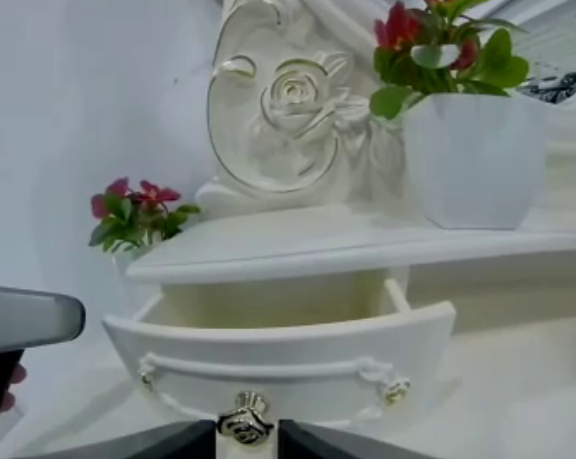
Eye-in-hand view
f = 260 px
foreground pick, the spot at (148,204) vs the spot at (105,83): the spot at (148,204)
distance camera to the spot at (40,189): 11.3 inches
the spot at (151,98) z-depth: 10.4 inches
the spot at (134,112) z-depth: 10.5 inches
the spot at (155,223) observed depth: 8.5 inches
